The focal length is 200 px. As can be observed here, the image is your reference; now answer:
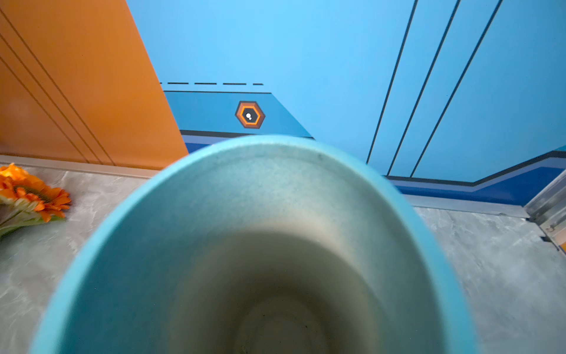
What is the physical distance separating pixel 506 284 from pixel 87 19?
1.946ft

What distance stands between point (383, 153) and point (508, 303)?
7.95 inches

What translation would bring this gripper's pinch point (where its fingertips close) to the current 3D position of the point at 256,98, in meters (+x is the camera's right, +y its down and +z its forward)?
(-0.027, -0.148, 0.193)

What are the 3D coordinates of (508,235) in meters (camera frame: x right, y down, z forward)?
(0.310, 0.081, 0.265)

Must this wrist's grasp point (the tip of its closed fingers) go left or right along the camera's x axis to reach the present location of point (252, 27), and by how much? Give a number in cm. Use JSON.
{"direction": "left", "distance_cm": 2.6}

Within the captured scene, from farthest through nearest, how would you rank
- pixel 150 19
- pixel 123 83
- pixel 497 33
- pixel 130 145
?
pixel 130 145
pixel 123 83
pixel 150 19
pixel 497 33

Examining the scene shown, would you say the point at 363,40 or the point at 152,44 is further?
the point at 152,44

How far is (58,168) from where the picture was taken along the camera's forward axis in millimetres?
424

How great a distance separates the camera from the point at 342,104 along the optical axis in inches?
10.71

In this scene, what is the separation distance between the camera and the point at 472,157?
284 millimetres

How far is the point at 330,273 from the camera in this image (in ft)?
0.265

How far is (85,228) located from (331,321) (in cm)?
39.6

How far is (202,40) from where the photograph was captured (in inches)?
9.93

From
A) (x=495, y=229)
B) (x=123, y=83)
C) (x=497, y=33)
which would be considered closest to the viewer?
(x=497, y=33)

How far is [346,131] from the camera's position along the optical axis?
0.296m

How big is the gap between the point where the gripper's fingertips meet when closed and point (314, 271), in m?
0.021

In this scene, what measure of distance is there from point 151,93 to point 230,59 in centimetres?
14.9

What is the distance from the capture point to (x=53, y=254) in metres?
0.281

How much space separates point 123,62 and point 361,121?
13.90 inches

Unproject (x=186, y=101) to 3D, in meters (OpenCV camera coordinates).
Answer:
(-0.141, -0.101, 0.312)

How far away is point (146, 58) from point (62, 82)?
0.181 metres

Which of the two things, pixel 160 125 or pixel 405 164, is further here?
pixel 160 125

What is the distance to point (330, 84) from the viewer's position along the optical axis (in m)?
0.258

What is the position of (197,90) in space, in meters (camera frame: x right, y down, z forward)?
(-0.118, -0.112, 0.297)

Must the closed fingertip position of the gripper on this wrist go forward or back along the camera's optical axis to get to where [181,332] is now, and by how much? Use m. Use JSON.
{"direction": "back", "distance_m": 0.025}

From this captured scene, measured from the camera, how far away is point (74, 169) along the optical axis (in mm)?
425

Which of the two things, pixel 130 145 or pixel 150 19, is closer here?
pixel 150 19
